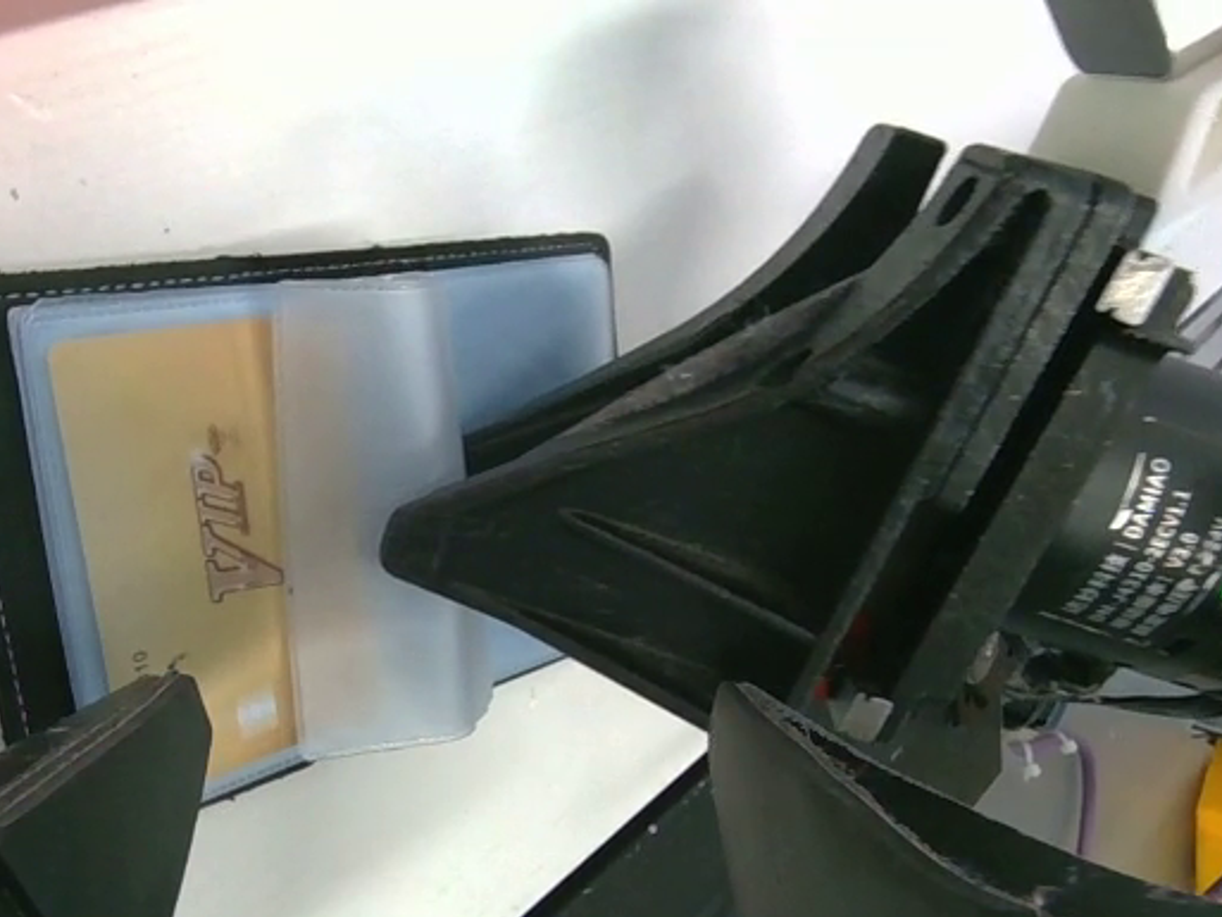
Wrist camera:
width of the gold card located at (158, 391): 1.5 in
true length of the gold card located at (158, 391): 3.3 in
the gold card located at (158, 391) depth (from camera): 7.1 in
